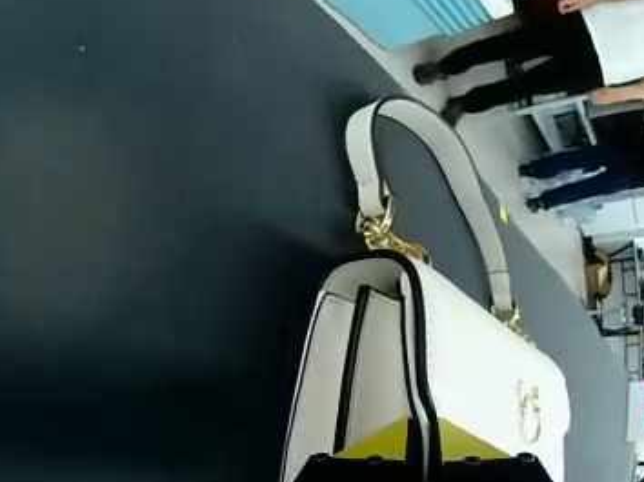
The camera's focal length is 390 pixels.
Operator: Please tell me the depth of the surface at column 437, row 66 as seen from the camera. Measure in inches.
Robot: Approximately 77.6 inches.
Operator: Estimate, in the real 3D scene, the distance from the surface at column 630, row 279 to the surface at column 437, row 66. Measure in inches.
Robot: Approximately 198.2 inches.
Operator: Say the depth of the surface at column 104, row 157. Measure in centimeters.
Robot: Approximately 11.4 centimeters.
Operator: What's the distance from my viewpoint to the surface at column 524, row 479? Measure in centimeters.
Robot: Approximately 6.5 centimeters.
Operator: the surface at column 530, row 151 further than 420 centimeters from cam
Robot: No.
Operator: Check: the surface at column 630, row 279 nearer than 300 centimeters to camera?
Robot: No.
